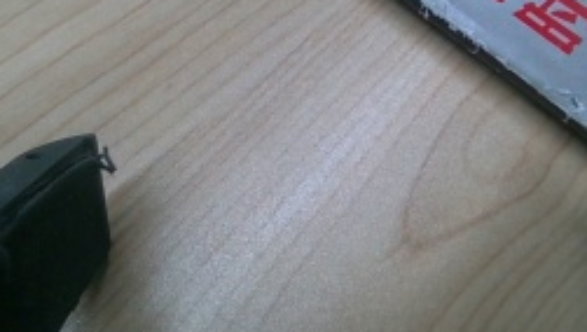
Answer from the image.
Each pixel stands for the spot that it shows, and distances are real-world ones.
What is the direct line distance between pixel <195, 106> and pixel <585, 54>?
8.5 centimeters

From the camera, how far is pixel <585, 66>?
10.6 centimeters

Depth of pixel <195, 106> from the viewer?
10.8 centimeters

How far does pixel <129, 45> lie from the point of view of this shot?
11.4 centimeters

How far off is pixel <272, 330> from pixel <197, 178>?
3.2 centimeters

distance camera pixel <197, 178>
10.2 centimeters

